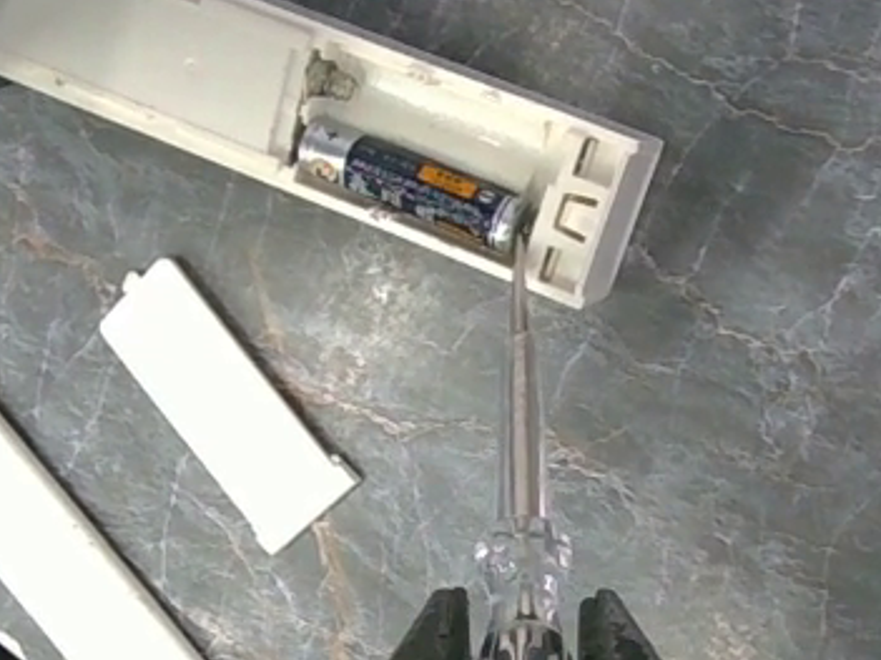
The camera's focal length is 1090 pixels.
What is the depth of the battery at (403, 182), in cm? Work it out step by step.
Physical size ~ 4.2 cm
Opposite edges: (298, 140), (520, 229)
Size in the image = sqrt((520 - 298)**2 + (229 - 140)**2) = 239 px
Depth = focal length * physical size / size in the image = 1090 * 4.2 / 239 = 19.2 cm
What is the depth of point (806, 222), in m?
0.190
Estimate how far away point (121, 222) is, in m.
0.227
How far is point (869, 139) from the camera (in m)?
0.184
